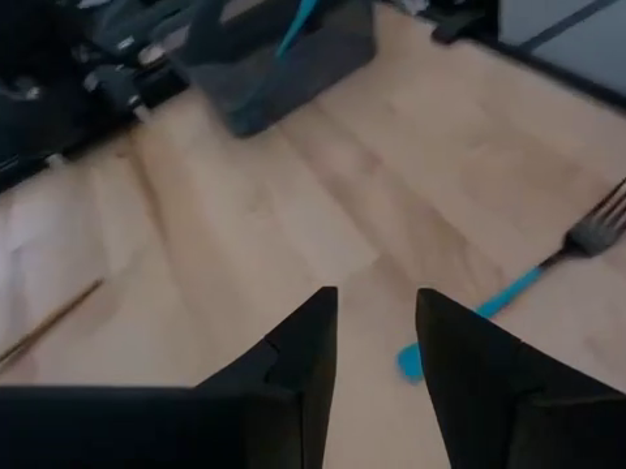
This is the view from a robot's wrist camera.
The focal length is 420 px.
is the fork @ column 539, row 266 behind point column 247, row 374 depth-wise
Yes.
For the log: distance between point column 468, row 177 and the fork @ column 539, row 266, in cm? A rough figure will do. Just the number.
9
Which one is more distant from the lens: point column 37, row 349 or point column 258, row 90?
point column 258, row 90
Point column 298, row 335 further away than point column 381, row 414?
No.
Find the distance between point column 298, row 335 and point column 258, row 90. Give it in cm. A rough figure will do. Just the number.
35
